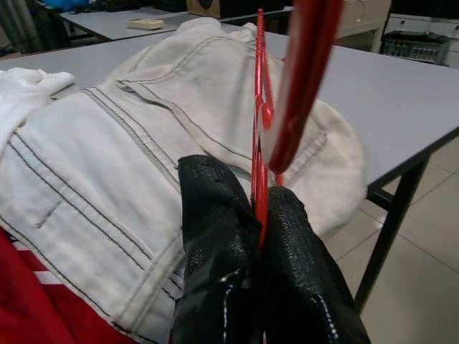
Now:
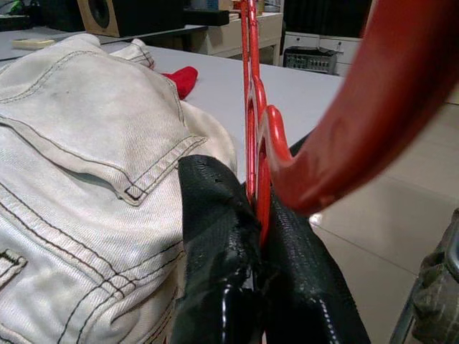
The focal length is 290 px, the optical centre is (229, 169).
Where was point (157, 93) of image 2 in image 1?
hidden
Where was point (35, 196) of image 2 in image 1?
hidden
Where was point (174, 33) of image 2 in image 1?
[273, 15]
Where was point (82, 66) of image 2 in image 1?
[219, 52]
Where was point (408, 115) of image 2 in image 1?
on the gripper
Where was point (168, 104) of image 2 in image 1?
hidden
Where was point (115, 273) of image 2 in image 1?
hidden
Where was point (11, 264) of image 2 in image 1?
hidden
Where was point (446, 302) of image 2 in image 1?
out of view
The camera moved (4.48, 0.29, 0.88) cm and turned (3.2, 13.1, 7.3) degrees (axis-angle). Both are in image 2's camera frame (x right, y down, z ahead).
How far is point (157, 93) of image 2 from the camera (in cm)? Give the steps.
Same point in image 1: hidden, so can't triangulate
Depth ≈ 23.9 cm
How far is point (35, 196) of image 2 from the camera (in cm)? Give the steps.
Same point in image 1: hidden, so can't triangulate
Depth ≈ 14.6 cm
